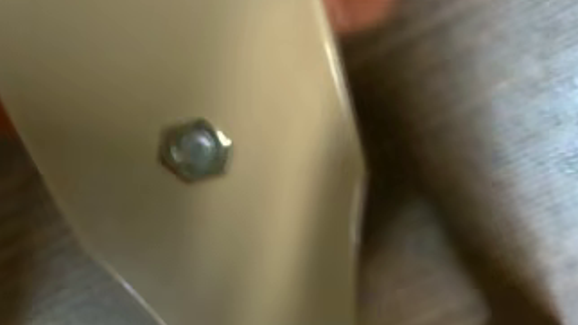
Prompt: Estimate, in the real 3D scene, the distance from the spot at pixel 300,178 to the spot at pixel 503,13. Reply in plain English.
Response: Around 3.3 centimeters.

Prompt: depth from camera for the spot at pixel 390,297
Reply in plain English.
Response: About 9.3 centimeters.

Prompt: What distance is the spot at pixel 300,178 from the camera at? Reply in plain English.
Response: Roughly 6.5 centimeters from the viewpoint.

Prompt: From where this photo was taken, how far away is the spot at pixel 503,13? Reply in plain English.
Response: Roughly 7.3 centimeters from the viewpoint.

Prompt: How far into the scene is the spot at pixel 367,205, counting from the camera? Reply in plain English.
Response: Looks like 8.5 centimeters.

Prompt: Estimate the camera's range to the spot at pixel 36,277. Reply in plain English.
Response: Somewhere near 8.7 centimeters.

Prompt: distance camera the spot at pixel 537,31
Reply in plain English.
Response: Somewhere near 7.4 centimeters.

